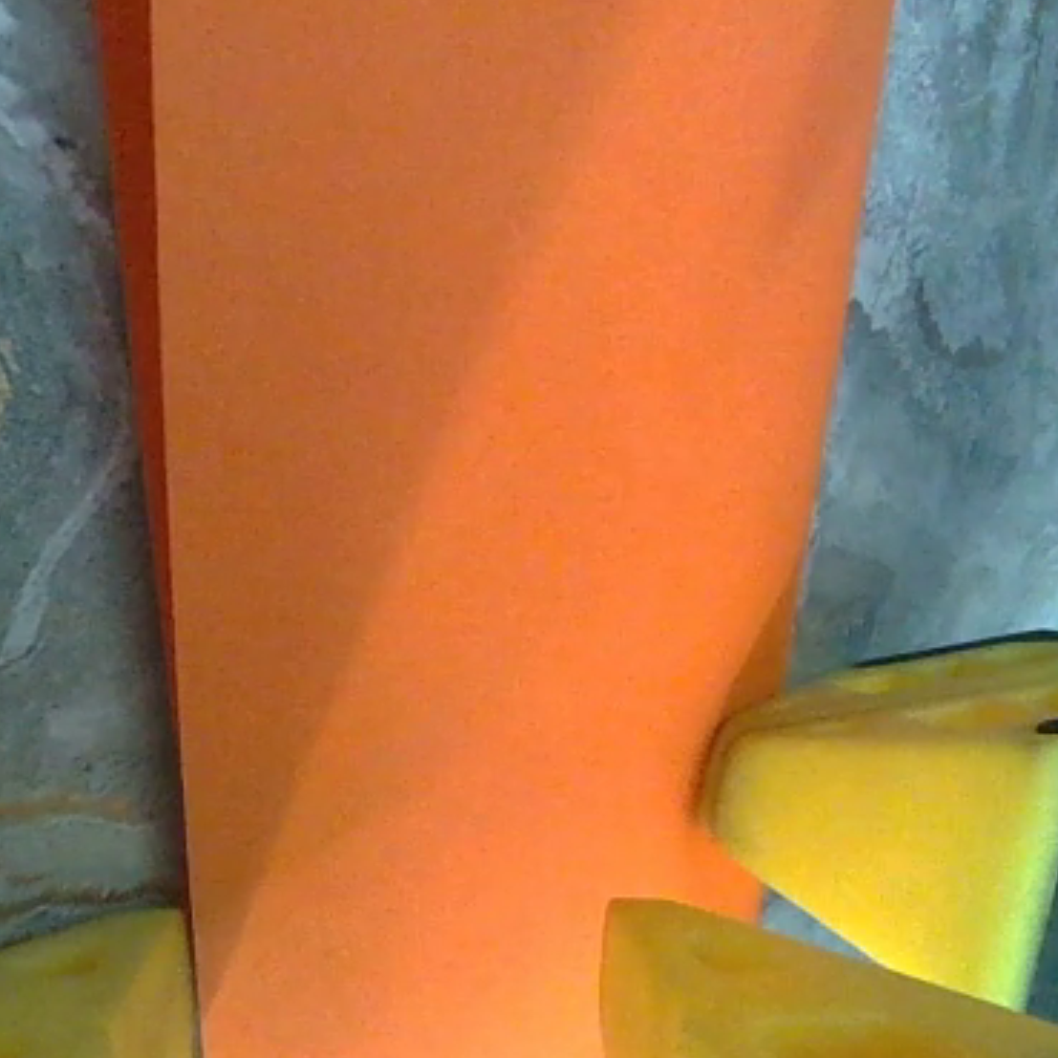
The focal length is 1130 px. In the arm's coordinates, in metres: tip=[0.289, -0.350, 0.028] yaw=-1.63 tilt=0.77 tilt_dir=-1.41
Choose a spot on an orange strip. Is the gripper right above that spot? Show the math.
Orange strip: pixel (506, 422)
Where the gripper would land: (294, 899)
Gap right in the image ≈ 0.026 m
Gap up in the image ≈ 0.041 m
Image right, in the arm's axes = (cos(yaw), sin(yaw)) = (cos(-1.63), sin(-1.63)) = (-0.059, -0.998)
Image up, in the arm's axes = (-sin(yaw), cos(yaw)) = (0.998, -0.059)
Move = gap right · image right + gap up · image up = 0.026 · (-0.059, -0.998) + 0.041 · (0.998, -0.059) = (0.039, -0.028) m
Target = tip + move = (0.289, -0.350) + (0.039, -0.028) = (0.328, -0.378) m
Distance to move = √(0.039² + (-0.028)²) = 0.048 m
Lined up (within 0.02 m)? 0.048 ≥ 0.02, so no
